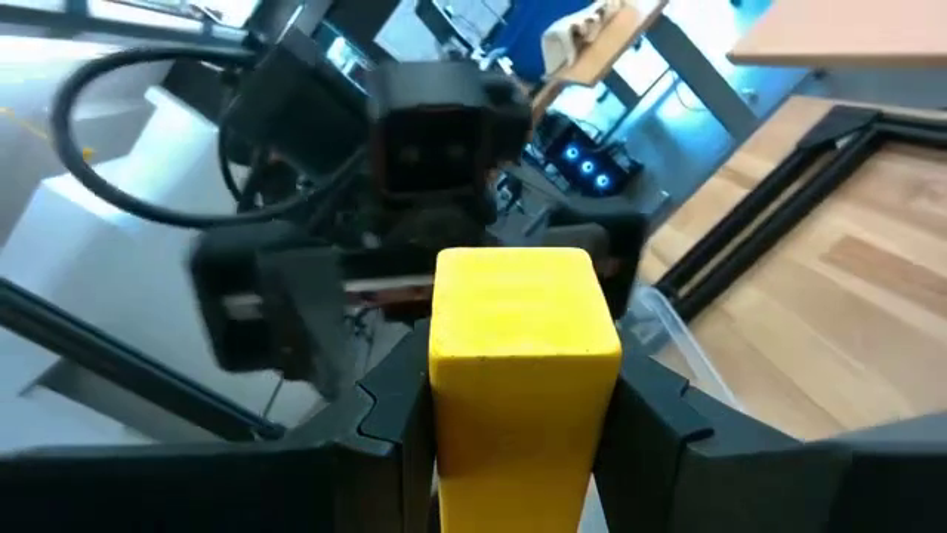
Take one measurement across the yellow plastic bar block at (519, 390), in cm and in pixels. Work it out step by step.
Physical size: about 2.9 cm
Edge pixels: (432, 390), (611, 390)
Size in pixels = 611 - 432 = 179 px
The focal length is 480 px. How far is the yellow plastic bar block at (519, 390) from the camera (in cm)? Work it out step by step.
Depth = focal length * physical size / size in pixels = 480 * 2.9 / 179 = 7.8 cm
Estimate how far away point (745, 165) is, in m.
0.65
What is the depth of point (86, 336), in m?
0.52
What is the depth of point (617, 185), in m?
2.70
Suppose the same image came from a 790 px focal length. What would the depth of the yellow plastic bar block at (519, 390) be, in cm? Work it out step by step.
Depth = focal length * physical size / size in pixels = 790 * 2.9 / 179 = 12.8 cm
